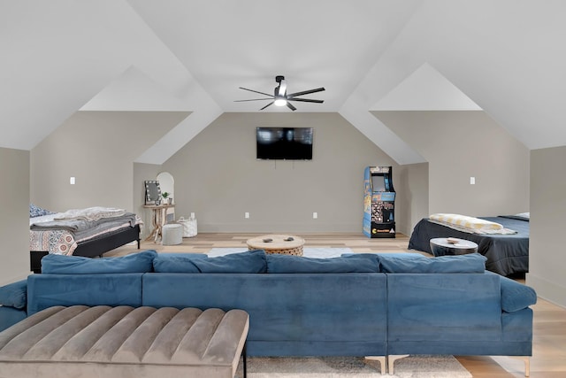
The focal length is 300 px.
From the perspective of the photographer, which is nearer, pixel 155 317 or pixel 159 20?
pixel 155 317

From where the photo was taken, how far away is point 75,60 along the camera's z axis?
2.77 m

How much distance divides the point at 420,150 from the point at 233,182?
3.91m

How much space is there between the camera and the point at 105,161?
5.54m

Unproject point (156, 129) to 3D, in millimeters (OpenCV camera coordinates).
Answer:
(-2336, -1091, 5438)

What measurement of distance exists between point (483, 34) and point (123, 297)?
129 inches

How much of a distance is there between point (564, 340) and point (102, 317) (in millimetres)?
3250

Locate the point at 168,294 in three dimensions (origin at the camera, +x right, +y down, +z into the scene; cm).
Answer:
(-68, 63, 176)

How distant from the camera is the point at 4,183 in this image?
311 cm

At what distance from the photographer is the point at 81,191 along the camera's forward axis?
5625mm

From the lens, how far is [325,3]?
2.52 m

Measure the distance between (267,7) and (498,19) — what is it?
181cm

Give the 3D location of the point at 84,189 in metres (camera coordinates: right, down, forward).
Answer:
(-3.77, 0.00, 5.61)

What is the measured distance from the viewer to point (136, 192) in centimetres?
556

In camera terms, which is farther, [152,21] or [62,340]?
[152,21]

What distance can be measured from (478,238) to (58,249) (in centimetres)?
518

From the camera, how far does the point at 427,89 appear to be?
457 cm

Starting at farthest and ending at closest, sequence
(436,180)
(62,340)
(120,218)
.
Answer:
(436,180), (120,218), (62,340)

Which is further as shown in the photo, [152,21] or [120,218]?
[120,218]

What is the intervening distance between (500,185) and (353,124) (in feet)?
10.1

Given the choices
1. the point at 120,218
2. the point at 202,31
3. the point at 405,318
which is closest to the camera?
the point at 405,318

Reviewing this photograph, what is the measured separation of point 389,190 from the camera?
6.04 metres

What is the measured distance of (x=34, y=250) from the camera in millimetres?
3605
